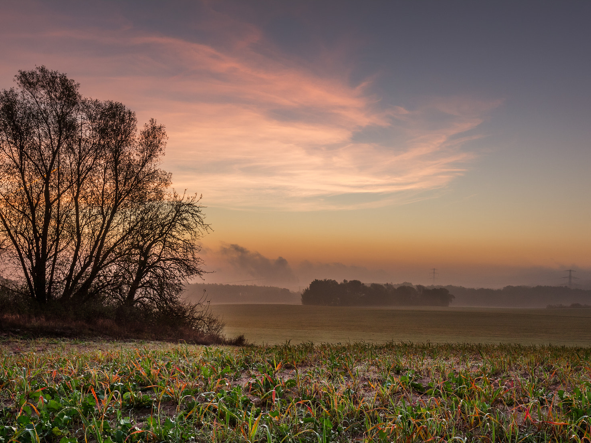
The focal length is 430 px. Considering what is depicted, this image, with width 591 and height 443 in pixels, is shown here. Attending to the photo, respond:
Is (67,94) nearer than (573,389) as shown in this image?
No

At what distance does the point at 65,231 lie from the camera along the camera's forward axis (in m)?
21.7

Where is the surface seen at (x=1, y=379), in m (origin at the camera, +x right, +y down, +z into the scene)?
(-3.95, 2.16, 6.26)

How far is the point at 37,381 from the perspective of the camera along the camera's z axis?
20.4 feet

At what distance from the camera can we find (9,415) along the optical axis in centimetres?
494

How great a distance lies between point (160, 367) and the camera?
262 inches

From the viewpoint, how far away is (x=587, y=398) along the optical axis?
4547mm

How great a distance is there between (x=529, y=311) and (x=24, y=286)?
78202mm

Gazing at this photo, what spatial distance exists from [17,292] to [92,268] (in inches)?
121

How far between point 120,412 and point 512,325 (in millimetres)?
48540

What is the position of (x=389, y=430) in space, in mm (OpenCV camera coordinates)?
(917, 2021, 4024)

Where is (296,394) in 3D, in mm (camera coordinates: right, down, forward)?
(28, 2145, 5286)

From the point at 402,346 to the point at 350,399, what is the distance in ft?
21.7

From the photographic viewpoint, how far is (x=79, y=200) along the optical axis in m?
22.2

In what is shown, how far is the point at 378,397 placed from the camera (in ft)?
16.6

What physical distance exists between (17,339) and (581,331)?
44.4 metres

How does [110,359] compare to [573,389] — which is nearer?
[573,389]

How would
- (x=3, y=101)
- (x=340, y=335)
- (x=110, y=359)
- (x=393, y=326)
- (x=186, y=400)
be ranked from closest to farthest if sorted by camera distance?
(x=186, y=400) < (x=110, y=359) < (x=3, y=101) < (x=340, y=335) < (x=393, y=326)

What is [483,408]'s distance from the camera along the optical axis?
4.36 meters

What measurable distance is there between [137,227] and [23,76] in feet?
27.8

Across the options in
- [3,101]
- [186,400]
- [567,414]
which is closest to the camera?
[567,414]

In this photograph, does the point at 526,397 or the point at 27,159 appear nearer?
the point at 526,397

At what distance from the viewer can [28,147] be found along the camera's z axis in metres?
21.3
